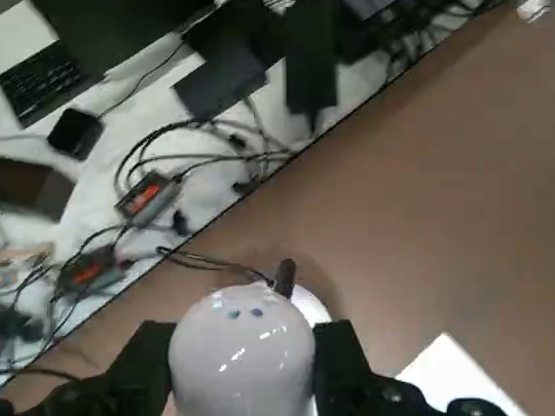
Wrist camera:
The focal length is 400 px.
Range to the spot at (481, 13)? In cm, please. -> 66.6
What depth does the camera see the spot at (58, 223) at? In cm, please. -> 65.4
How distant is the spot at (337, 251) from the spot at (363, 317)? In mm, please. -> 100
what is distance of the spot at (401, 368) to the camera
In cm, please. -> 51.9
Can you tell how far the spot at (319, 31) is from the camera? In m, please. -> 0.647
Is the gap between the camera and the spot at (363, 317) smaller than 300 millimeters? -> No
